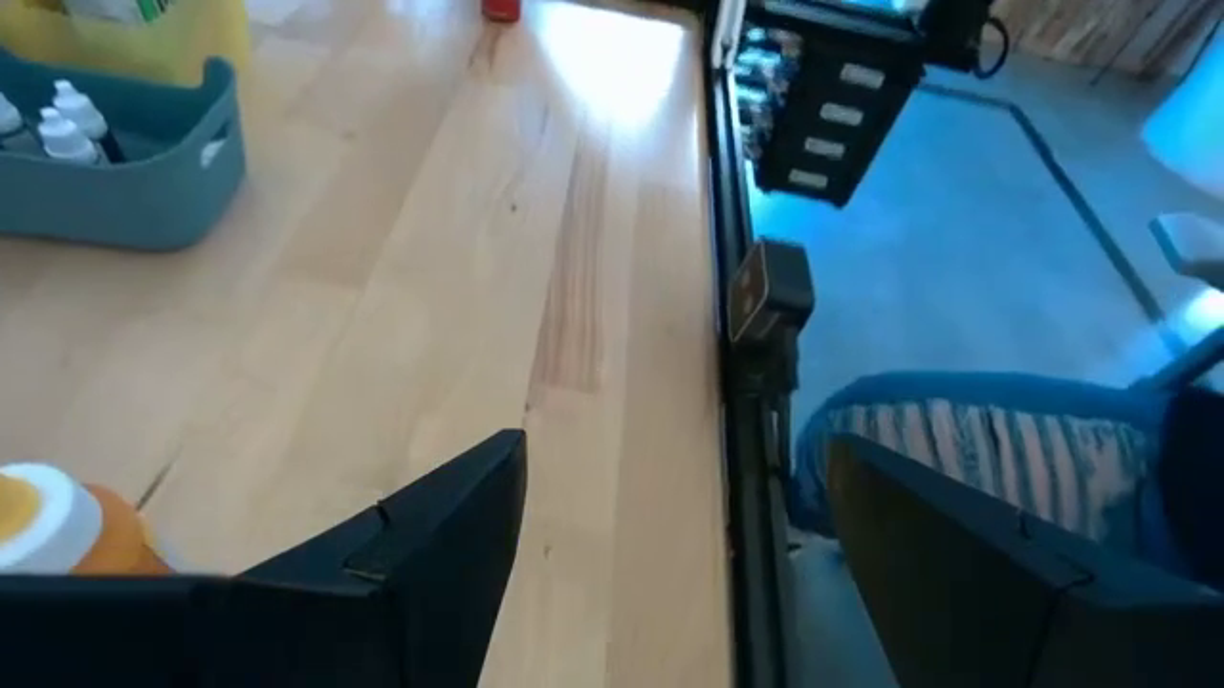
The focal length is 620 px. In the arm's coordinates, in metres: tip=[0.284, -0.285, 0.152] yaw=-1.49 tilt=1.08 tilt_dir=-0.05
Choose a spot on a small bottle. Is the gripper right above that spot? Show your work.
Small bottle: pixel (73, 532)
Where the gripper would land: (547, 677)
Offset right in the picture ≈ -0.125 m
Offset up in the picture ≈ 0.005 m
Picture right, in the arm's axes = (cos(yaw), sin(yaw)) = (cos(-1.49), sin(-1.49)) = (0.081, -0.997)
Picture up, in the arm's axes = (-sin(yaw), cos(yaw)) = (0.997, 0.081)
Move = offset right × picture right + offset up × picture up = -0.125 × (0.081, -0.997) + 0.005 × (0.997, 0.081) = (-0.005, 0.125) m
Goal = tip + move = (0.284, -0.285) + (-0.005, 0.125) = (0.279, -0.160) m
Length of the move = √((-0.005)² + 0.125²) = 0.125 m
Lined up (within 0.02 m)? 0.125 ≥ 0.02, so no
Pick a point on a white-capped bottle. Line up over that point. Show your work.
White-capped bottle: pixel (69, 136)
Where the gripper would land: (547, 677)
Offset right in the picture ≈ -0.252 m
Offset up in the picture ≈ 0.212 m
Picture right, in the arm's axes = (cos(yaw), sin(yaw)) = (cos(-1.49), sin(-1.49)) = (0.081, -0.997)
Picture up, in the arm's axes = (-sin(yaw), cos(yaw)) = (0.997, 0.081)
Move = offset right × picture right + offset up × picture up = -0.252 × (0.081, -0.997) + 0.212 × (0.997, 0.081) = (0.191, 0.268) m
Goal = tip + move = (0.284, -0.285) + (0.191, 0.268) = (0.475, -0.017) m
Length of the move = √(0.191² + 0.268²) = 0.329 m
Lined up already (within 0.02 m)? 0.329 ≥ 0.02, so no
